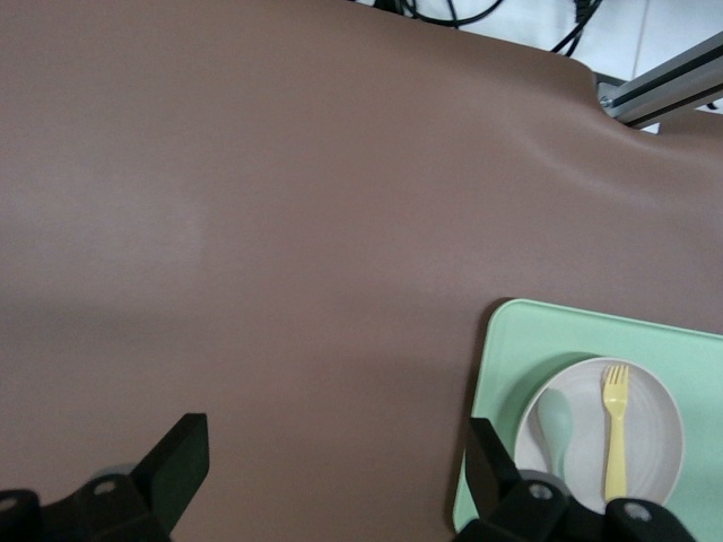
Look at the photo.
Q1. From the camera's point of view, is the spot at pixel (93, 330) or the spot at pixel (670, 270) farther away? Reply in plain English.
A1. Measured from the camera, the farther of the spot at pixel (670, 270) and the spot at pixel (93, 330) is the spot at pixel (670, 270).

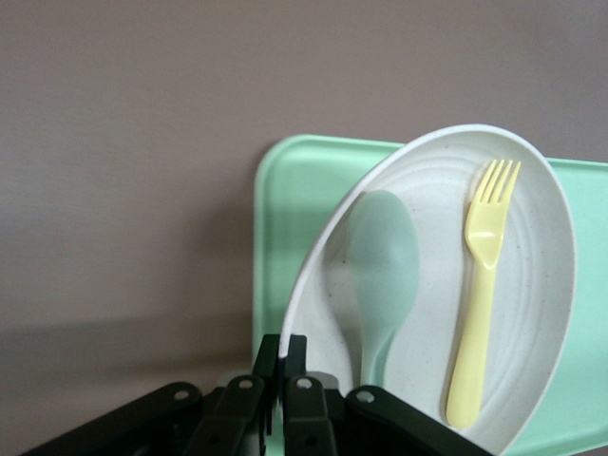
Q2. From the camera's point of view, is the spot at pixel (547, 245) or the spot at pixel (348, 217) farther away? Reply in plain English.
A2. Measured from the camera, the farther of the spot at pixel (348, 217) and the spot at pixel (547, 245) is the spot at pixel (547, 245).

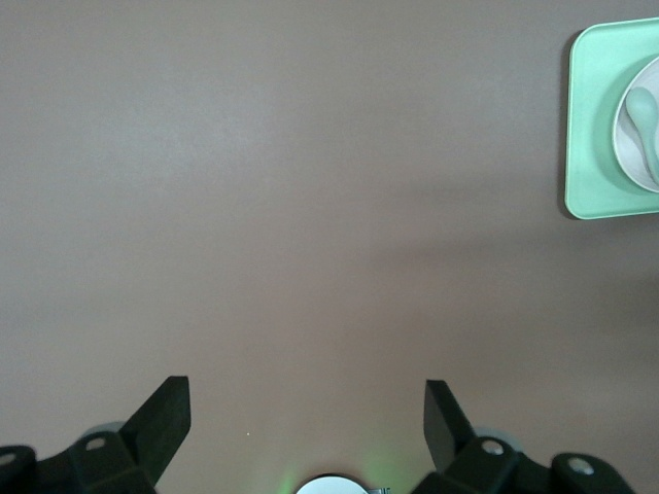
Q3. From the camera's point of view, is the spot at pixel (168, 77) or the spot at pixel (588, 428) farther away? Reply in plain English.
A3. Measured from the camera, the farther of the spot at pixel (588, 428) and the spot at pixel (168, 77) is the spot at pixel (588, 428).

